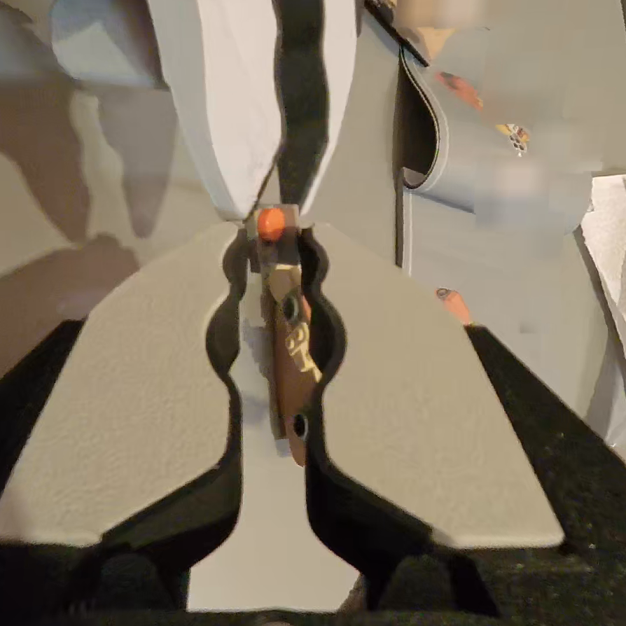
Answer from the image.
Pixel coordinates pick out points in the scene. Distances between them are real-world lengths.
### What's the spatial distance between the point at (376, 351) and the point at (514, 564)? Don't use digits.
Thirty-five millimetres

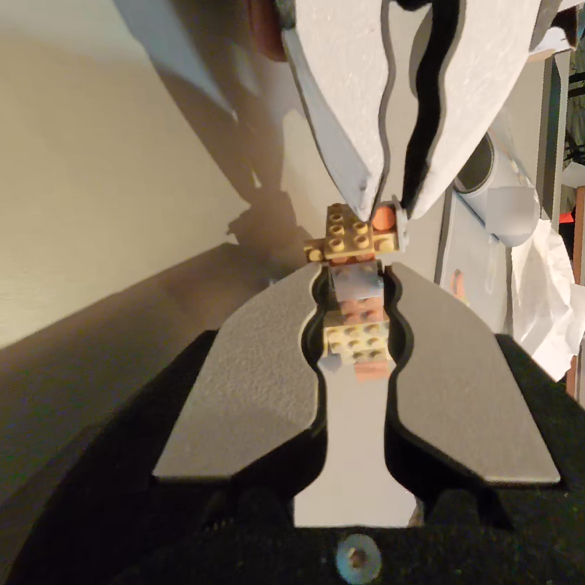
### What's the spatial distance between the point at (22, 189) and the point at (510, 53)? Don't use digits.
One hundred thirty-three millimetres

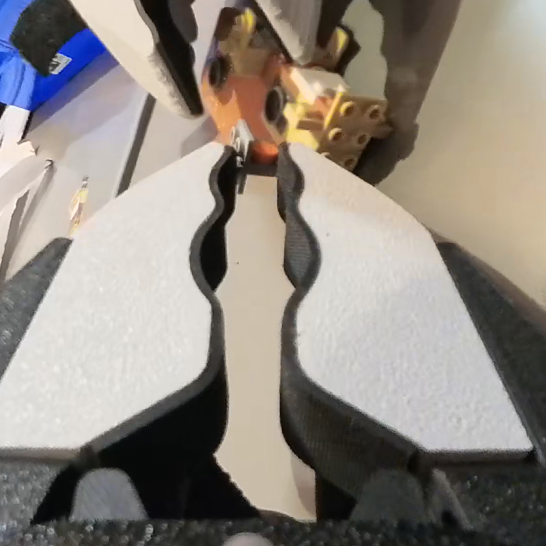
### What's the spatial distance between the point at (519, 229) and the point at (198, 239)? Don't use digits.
Seventy-two millimetres

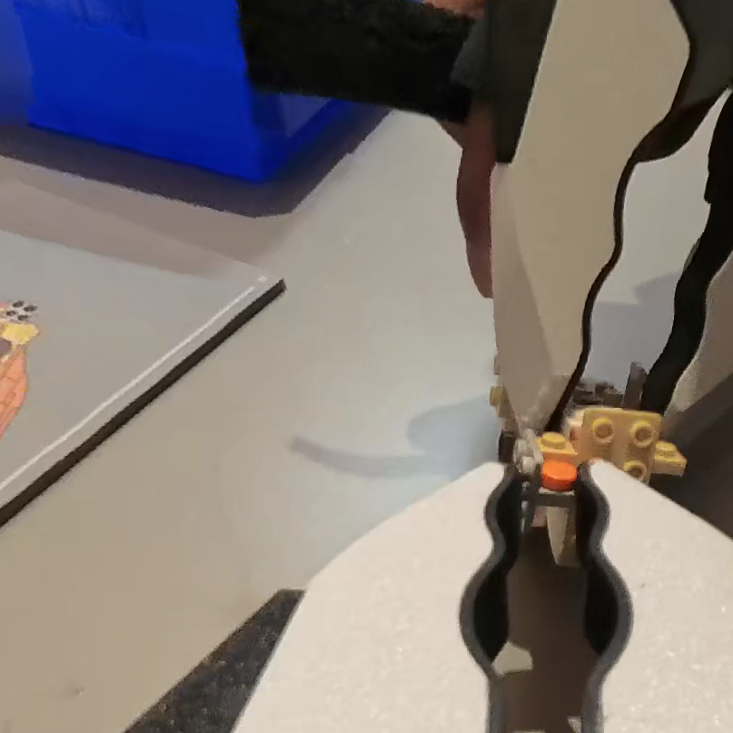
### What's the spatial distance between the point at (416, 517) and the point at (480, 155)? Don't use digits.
Ninety-seven millimetres

